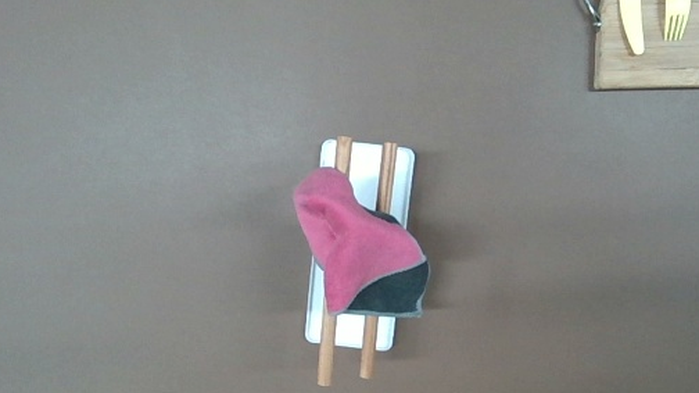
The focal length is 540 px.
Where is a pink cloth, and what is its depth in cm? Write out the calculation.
Pixel: (358, 247)
Opposite edges: (310, 174), (375, 280)
Size in pixels = sqrt((375 - 310)^2 + (280 - 174)^2) = 124 px
Actual size ≈ 11.1 cm
Distance = focal length * actual size / size in pixels = 540 * 11.1 / 124 = 48.3 cm
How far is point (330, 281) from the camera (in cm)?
48.3
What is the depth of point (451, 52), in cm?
59.5
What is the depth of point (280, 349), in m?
0.661
